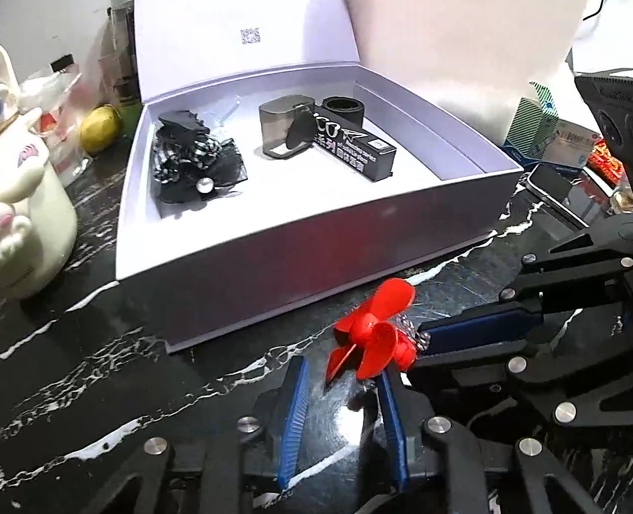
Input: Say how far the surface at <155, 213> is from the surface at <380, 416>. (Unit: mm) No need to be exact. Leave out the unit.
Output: 181
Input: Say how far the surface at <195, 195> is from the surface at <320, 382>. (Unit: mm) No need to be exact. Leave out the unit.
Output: 152
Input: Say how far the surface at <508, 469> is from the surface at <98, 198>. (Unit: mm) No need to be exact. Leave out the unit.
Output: 330
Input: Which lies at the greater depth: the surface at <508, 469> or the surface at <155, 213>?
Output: surface at <155, 213>
